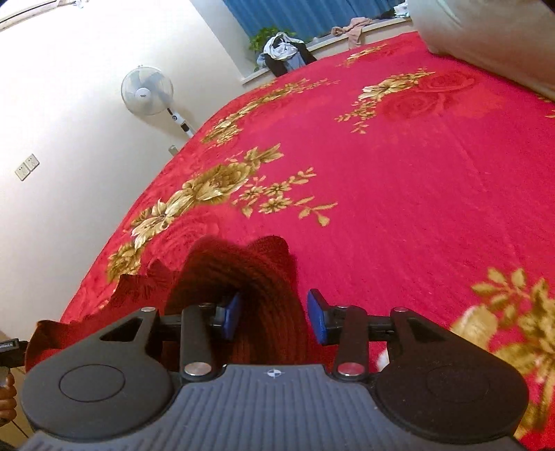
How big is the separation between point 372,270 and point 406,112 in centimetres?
32.8

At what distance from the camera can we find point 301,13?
1708mm

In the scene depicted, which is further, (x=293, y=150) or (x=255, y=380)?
(x=293, y=150)

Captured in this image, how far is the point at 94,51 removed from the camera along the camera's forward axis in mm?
1350

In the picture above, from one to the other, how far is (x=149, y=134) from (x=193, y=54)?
74.7cm

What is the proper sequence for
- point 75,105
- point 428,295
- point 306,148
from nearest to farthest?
1. point 428,295
2. point 306,148
3. point 75,105

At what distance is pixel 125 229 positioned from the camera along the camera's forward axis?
70.2cm

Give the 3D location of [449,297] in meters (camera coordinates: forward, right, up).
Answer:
(0.159, 0.132, -0.049)

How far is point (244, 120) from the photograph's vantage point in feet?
2.796

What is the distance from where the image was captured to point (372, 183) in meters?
0.296

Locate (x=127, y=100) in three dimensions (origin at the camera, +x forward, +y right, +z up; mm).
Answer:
(1613, -1158, 1037)

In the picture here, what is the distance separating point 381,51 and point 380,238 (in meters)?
0.955

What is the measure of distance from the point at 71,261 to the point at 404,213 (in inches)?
67.07

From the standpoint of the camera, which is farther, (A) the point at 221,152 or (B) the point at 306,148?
(A) the point at 221,152

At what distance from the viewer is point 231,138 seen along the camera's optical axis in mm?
769

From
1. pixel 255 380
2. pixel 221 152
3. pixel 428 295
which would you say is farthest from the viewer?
pixel 221 152

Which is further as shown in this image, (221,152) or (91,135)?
(91,135)

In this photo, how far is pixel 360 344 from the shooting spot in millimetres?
68

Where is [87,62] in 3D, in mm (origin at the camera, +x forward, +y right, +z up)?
(1313, -1488, 1347)

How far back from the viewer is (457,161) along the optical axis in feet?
0.809

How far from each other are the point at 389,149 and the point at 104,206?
69.03 inches

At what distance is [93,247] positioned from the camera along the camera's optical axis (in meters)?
1.373

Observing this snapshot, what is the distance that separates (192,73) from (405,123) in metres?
1.916
